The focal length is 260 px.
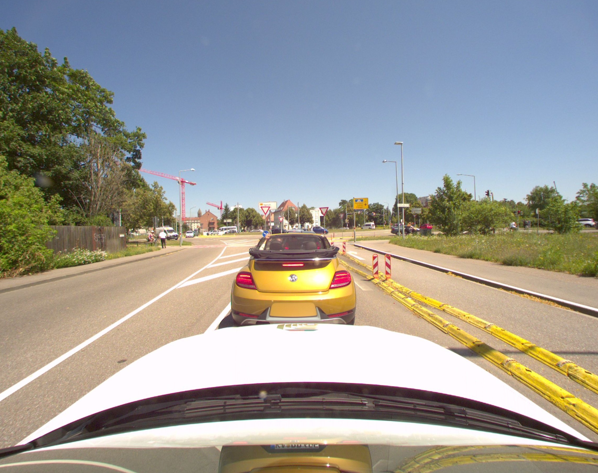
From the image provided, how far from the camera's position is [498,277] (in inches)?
277

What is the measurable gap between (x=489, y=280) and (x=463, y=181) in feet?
63.8

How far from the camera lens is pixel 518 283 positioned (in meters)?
6.29

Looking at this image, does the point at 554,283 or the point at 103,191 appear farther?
the point at 103,191

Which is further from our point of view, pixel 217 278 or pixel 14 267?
pixel 14 267

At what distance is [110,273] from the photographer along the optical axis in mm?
10386

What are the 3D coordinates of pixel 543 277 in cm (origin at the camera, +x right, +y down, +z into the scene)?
(631, 103, 676)

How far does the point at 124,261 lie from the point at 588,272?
18979 mm

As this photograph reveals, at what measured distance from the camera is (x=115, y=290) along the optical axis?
7003 mm

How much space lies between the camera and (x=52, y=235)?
10.7 m

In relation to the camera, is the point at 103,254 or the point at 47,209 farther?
the point at 103,254

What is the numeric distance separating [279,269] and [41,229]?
1412cm

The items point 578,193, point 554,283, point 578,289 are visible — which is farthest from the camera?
point 578,193

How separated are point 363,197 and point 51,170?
23.8 meters

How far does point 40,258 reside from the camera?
394 inches

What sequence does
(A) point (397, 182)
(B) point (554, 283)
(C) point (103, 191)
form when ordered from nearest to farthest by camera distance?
(B) point (554, 283) → (C) point (103, 191) → (A) point (397, 182)

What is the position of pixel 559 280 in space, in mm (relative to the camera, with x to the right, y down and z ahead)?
(6252, 1039, 6307)

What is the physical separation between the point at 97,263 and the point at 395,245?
18441 millimetres

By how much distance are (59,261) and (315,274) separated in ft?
46.6

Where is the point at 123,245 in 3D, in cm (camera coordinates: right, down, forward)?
(-1248, 62, 1790)

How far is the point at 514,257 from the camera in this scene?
8.63 m

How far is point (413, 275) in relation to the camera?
8.09 m

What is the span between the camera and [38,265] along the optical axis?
10.4 meters
